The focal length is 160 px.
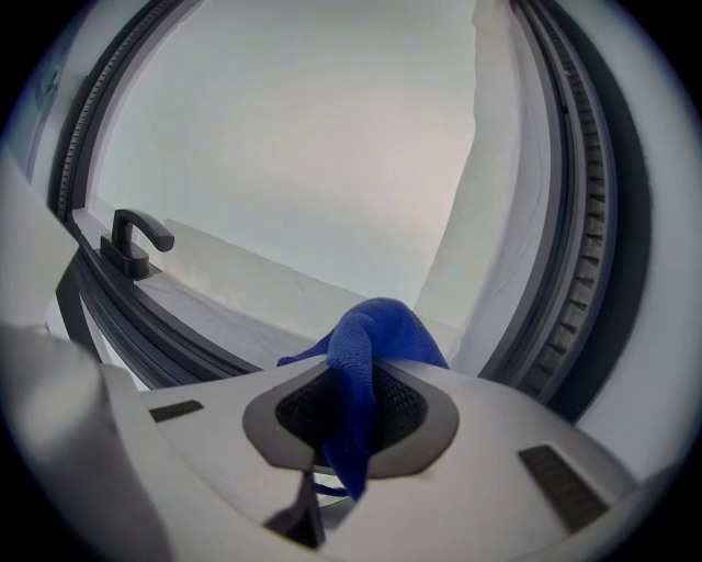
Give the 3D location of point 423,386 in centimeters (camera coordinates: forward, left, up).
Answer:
(6.3, -3.2, -5.0)

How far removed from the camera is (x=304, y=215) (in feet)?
0.369

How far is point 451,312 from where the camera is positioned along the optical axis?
0.404 feet

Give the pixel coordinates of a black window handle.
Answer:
[131,246]

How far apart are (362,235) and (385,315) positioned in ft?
0.188

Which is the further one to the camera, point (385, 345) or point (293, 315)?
point (293, 315)

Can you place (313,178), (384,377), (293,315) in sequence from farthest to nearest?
1. (293,315)
2. (313,178)
3. (384,377)

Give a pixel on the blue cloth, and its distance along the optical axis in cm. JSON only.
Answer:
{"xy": [368, 369], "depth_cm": 8.4}

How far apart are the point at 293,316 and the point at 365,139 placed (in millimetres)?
147

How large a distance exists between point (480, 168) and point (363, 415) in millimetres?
195

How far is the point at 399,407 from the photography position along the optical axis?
2.70 inches

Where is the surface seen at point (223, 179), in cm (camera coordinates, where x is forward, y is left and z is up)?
(10.4, 10.7, 8.0)

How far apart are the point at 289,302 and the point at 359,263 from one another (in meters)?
0.063

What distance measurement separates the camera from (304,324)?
130 millimetres

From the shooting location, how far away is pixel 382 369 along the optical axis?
83 millimetres

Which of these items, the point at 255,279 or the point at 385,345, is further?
the point at 255,279

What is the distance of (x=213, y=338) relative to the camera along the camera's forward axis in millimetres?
93

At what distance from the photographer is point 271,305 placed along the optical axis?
0.127 meters

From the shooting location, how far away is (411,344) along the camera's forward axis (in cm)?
10.1
